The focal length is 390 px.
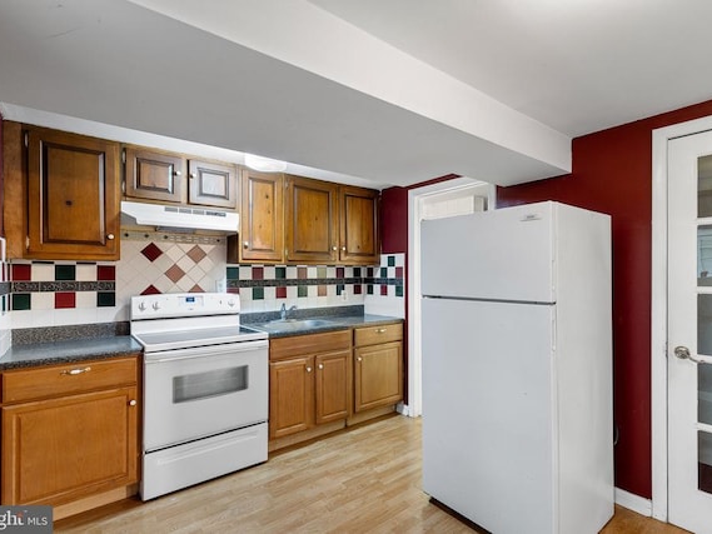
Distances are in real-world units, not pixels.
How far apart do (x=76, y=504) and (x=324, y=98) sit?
2492 millimetres

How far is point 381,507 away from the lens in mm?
2206

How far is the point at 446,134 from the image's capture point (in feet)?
5.86

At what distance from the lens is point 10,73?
1283 mm

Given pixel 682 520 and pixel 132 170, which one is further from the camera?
pixel 132 170

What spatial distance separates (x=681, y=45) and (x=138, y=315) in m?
3.16

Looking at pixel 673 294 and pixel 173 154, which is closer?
pixel 673 294

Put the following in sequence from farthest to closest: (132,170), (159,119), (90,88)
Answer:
1. (132,170)
2. (159,119)
3. (90,88)

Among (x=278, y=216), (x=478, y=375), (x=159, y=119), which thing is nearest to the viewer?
(x=159, y=119)

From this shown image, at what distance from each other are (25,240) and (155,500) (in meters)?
1.65

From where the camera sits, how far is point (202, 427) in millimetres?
2436

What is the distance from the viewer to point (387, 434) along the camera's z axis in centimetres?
317

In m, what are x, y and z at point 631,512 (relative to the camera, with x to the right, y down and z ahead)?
(1.51, 1.34, 2.09)

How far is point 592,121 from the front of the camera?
6.90 ft

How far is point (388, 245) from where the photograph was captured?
3768mm

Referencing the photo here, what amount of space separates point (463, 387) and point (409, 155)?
4.20 ft

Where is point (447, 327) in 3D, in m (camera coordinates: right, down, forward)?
(0.50, 0.33, 2.12)

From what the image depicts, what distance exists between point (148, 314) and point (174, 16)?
2.16m

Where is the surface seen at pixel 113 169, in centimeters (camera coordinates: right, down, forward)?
(-149, -60, 245)

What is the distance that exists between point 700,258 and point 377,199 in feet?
8.22

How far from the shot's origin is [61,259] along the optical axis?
2335 millimetres

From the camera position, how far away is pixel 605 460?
1982 millimetres

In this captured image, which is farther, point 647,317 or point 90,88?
point 647,317
